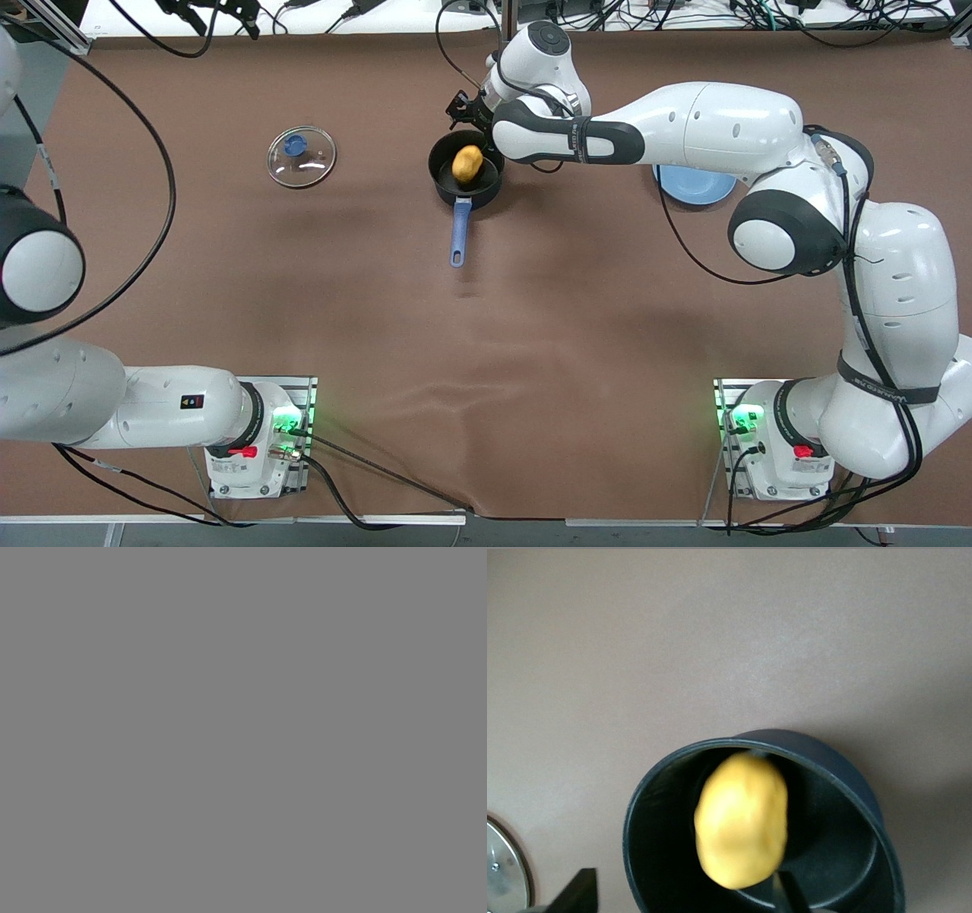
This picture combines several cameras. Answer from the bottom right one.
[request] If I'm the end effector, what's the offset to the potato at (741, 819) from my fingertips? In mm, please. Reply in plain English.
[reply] Estimate: 29mm to the right, 20mm up and 35mm forward.
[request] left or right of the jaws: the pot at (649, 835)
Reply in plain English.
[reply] My answer: left.
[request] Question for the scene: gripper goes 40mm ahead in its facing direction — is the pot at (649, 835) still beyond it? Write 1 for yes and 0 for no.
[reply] 1
